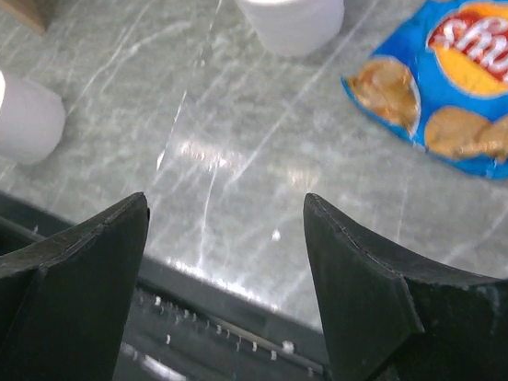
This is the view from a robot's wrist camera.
Operator: In a horizontally flipped print of this photo, which half, right or left, should you tell a friend to check for the part of the blue snack bag @ column 444, row 81?
Robot: left
Operator: When listing objects in order starting from the image's left edge, does the bare white roll @ column 7, row 116 come before or after the gripper?
Robot: before
